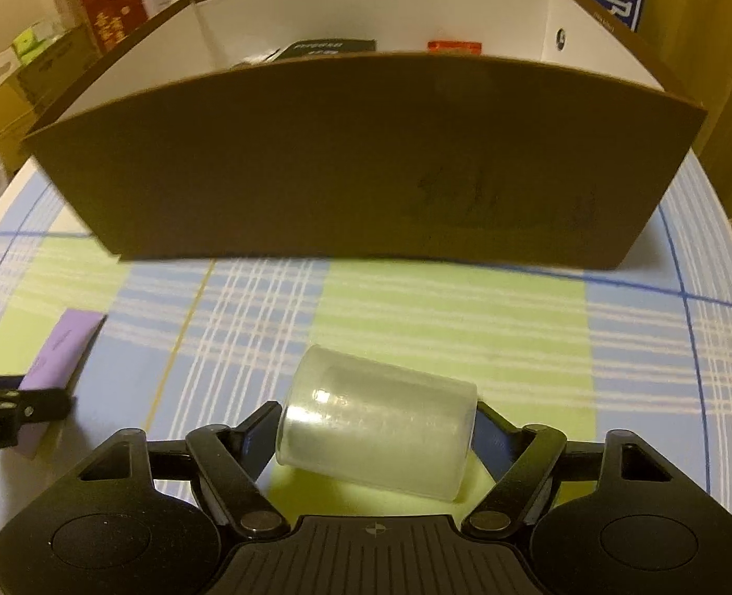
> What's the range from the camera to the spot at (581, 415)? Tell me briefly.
Approximately 6.2 inches.
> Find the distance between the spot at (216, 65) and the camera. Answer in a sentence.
It's about 13.1 inches away.
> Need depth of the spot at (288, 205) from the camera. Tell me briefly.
Roughly 7.4 inches from the viewpoint.
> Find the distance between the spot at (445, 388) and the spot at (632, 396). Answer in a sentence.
That's roughly 4.4 inches.
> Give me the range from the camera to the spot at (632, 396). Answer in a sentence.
The camera is 6.2 inches from the spot at (632, 396).
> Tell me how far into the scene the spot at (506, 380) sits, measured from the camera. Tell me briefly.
About 6.8 inches.
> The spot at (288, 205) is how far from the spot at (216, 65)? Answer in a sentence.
It's about 10.6 inches.
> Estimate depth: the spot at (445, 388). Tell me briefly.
Roughly 5.0 inches from the viewpoint.
